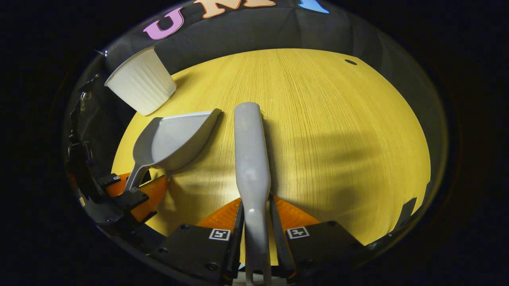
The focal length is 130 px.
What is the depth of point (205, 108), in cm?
25.6
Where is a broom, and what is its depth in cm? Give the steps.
Location: (250, 159)
Endpoints: (240, 195), (269, 193)
Apparent span = √((269 − 240)² + (195 − 193)²) = 29 px
Physical span ≈ 2.7 cm
Distance from the camera = focal length × physical span / apparent span = 130 × 2.7 / 29 = 12.1 cm
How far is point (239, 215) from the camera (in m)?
0.095
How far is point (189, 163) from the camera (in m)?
0.202
